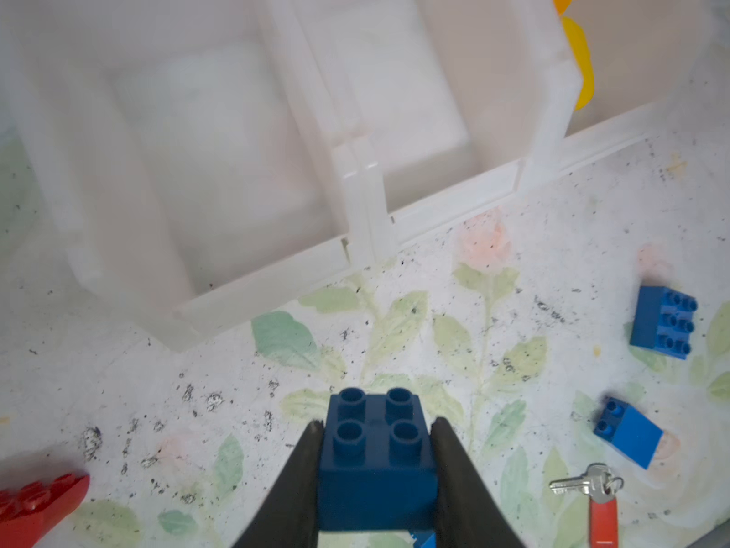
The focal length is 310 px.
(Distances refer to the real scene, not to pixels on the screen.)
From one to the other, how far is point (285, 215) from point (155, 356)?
115mm

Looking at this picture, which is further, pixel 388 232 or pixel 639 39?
pixel 639 39

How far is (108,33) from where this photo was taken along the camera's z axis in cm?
17.4

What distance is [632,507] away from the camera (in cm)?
24.0

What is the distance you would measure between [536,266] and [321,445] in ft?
0.716

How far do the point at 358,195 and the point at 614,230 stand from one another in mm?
236

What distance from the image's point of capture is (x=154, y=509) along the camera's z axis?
0.197m

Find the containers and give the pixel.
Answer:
[368,204]

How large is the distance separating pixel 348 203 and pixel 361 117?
1.47 inches

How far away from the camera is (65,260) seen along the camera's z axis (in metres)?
0.194

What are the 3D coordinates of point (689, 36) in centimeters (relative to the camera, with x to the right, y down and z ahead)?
(20.5, -14.0, 18.0)

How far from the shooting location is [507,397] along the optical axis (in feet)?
0.752

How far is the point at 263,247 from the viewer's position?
20.8 cm

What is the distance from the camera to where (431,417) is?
0.221 m

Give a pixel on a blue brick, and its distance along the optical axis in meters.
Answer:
(378, 475), 0.078 meters

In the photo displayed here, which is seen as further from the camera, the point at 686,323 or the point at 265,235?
the point at 686,323

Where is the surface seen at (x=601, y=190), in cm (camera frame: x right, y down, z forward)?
(20.0, -6.6, 24.8)

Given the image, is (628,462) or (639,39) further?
(628,462)

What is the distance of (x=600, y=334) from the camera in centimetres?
24.2
